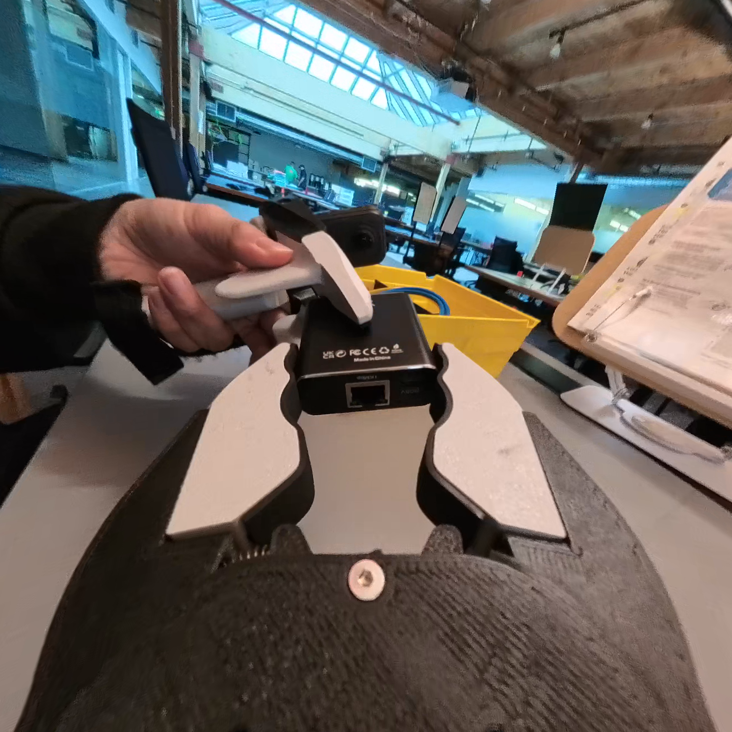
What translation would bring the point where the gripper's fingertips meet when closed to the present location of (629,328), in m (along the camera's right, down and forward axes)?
(0.325, -0.039, 0.235)

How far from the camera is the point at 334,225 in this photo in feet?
0.78

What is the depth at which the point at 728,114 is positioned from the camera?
4340 millimetres

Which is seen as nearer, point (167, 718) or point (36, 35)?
point (167, 718)

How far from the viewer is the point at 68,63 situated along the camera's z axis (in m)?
4.05

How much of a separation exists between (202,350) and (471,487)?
0.569ft

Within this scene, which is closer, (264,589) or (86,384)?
(264,589)

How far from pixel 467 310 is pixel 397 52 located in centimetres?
584.2

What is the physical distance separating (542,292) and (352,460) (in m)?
1.93

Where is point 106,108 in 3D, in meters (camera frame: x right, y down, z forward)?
(-4.053, -4.029, 4.805)

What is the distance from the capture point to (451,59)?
4.61 metres

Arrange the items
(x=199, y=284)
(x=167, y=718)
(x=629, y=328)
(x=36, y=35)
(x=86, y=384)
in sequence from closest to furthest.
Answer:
(x=167, y=718) → (x=199, y=284) → (x=86, y=384) → (x=629, y=328) → (x=36, y=35)

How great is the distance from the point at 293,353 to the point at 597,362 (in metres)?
0.91

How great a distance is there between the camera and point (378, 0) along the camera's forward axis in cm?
401.1

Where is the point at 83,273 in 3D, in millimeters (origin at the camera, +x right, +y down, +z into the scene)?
(-168, -55, 182)

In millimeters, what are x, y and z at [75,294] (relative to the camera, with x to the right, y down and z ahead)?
(-178, -44, 188)

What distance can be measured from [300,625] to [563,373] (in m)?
0.67

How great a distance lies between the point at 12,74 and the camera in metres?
3.45

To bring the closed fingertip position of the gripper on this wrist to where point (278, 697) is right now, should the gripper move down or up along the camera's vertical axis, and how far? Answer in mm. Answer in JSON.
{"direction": "down", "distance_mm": 50}

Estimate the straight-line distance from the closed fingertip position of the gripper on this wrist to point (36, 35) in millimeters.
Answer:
6339

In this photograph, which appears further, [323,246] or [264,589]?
[323,246]

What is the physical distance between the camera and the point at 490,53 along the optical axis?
462.7 centimetres

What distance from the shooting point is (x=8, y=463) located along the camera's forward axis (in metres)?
0.21

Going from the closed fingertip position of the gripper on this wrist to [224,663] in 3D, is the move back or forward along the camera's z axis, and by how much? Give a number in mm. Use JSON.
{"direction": "back", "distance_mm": 103}

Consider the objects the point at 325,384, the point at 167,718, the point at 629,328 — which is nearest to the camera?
the point at 167,718

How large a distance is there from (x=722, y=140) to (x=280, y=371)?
784.1 cm

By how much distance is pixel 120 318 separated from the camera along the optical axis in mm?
165
